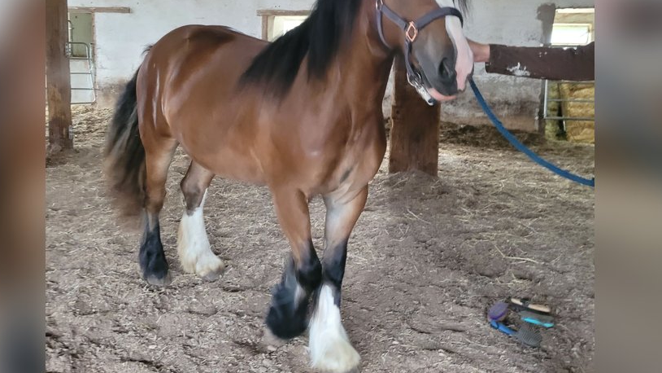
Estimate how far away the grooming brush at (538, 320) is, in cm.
200.6
